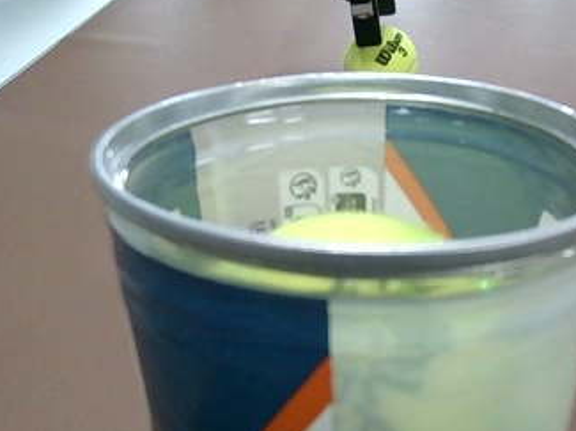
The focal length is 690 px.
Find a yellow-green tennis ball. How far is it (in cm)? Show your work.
Position in the image: (396, 55)
Opposite edges: (348, 49), (415, 49)
Apparent size = 415 − 348 = 67 px
Real size ≈ 6.0 cm
Depth = focal length × real size / apparent size = 690 × 6.0 / 67 = 61.8 cm
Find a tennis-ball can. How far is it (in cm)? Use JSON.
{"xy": [360, 399], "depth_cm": 8.4}
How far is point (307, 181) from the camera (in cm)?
13.3
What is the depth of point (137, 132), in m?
0.107
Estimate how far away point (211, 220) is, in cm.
12.2
